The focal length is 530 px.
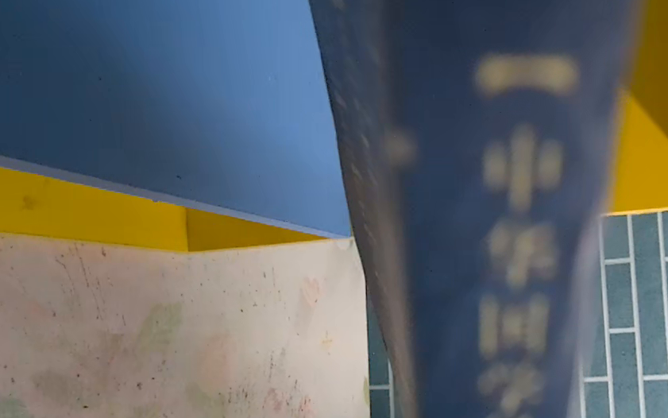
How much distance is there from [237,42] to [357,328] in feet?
1.599

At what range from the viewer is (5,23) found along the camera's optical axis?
0.200 m

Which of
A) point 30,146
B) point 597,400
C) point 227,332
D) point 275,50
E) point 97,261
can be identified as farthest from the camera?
point 597,400

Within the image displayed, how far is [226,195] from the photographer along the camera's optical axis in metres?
0.278

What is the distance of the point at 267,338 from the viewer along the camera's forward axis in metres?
0.544

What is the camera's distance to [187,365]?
1.474 feet

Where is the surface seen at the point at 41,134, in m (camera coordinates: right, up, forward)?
(-0.085, 0.019, 0.203)

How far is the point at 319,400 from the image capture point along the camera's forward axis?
2.018 ft

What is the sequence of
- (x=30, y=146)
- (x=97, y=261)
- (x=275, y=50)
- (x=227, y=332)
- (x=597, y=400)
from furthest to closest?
1. (x=597, y=400)
2. (x=227, y=332)
3. (x=97, y=261)
4. (x=275, y=50)
5. (x=30, y=146)

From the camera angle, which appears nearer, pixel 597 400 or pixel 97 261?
pixel 97 261

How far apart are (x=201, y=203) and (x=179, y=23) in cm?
7.1

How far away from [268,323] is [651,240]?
502 millimetres

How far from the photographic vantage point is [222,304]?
1.630 ft

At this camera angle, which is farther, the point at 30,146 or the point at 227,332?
the point at 227,332

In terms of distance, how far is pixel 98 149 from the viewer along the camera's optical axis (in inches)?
8.69

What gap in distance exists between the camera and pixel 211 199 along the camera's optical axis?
26.9cm

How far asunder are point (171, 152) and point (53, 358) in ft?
0.579

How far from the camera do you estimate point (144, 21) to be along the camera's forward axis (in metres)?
0.250

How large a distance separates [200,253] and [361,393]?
336mm

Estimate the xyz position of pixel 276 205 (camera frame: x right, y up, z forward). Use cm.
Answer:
(-2.8, -0.1, 31.4)

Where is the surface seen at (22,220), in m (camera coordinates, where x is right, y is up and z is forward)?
(-0.159, -0.010, 0.349)

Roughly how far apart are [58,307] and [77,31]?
19.8 centimetres
